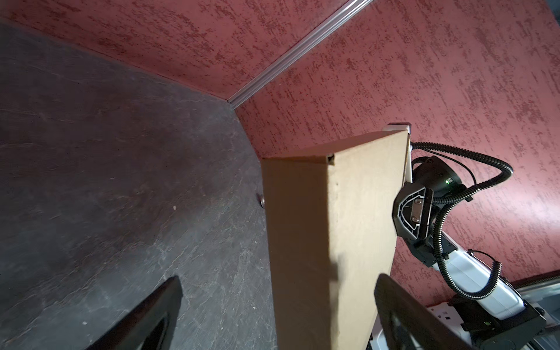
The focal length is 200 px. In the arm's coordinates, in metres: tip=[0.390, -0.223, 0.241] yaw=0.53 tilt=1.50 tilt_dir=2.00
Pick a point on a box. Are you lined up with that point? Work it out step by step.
Box: at (348, 227)
Going straight down, the gripper lands: below the picture
Offset right in the picture ≈ 0.008 m
Offset up in the picture ≈ 0.020 m
Picture right, in the arm's axes = (cos(yaw), sin(yaw)) = (cos(0.53), sin(0.53)) = (0.863, 0.506)
Picture up, in the arm's axes = (-sin(yaw), cos(yaw)) = (-0.506, 0.863)
Move = offset right × picture right + offset up × picture up = 0.008 × (0.863, 0.506) + 0.020 × (-0.506, 0.863) = (-0.003, 0.021) m
Goal = tip + move = (0.390, -0.223) + (-0.003, 0.021) = (0.387, -0.202) m
Distance to move = √((-0.003)² + 0.021²) = 0.021 m
Lined up (within 0.02 m)? 0.021 ≥ 0.02, so no
